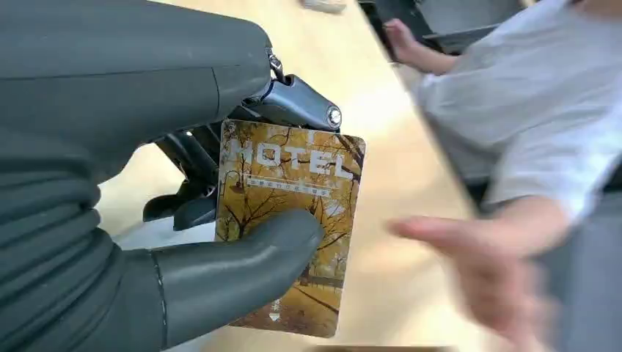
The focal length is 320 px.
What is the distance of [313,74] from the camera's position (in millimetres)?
367

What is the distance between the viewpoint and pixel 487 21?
1768 mm
